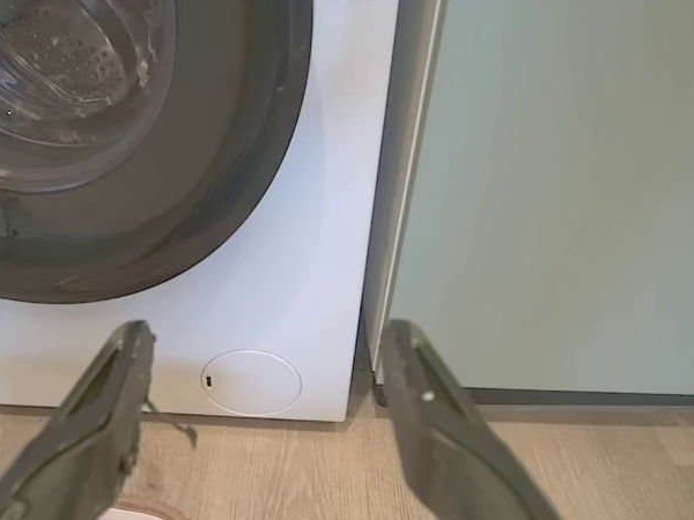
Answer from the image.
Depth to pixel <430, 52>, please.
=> 44.3 cm
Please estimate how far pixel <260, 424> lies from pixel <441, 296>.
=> 28.3 cm
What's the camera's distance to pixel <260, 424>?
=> 70.2 cm
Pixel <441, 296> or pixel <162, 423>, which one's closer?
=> Pixel <441, 296>
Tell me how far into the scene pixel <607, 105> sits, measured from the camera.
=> 48.6 cm
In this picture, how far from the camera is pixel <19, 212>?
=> 45.6 cm
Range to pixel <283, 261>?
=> 53.1 cm
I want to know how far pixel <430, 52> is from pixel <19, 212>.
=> 36.5 cm
